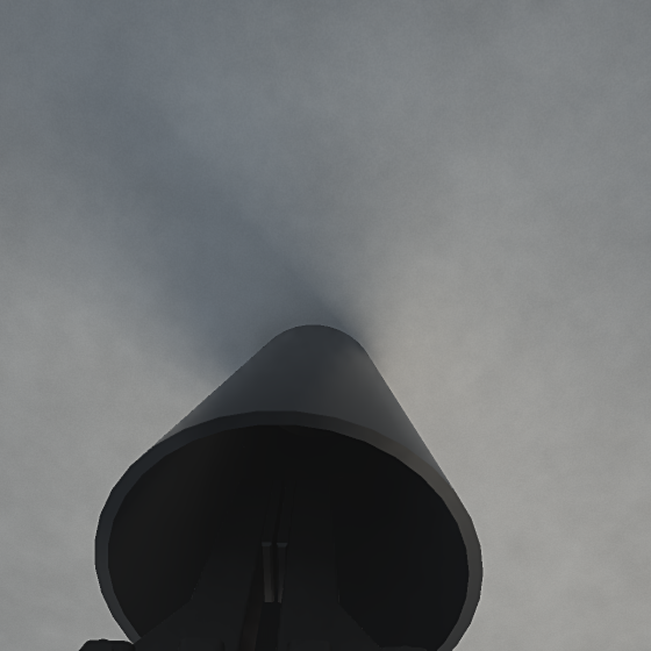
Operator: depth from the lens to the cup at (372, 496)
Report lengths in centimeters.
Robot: 13.9
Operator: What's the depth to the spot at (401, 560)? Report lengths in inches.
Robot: 4.4
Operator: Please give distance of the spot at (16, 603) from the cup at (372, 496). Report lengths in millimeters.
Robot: 250
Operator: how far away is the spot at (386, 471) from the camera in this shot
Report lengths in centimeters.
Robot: 14.0
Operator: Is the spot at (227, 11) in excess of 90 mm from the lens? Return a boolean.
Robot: true
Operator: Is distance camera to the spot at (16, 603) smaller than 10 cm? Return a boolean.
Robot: false
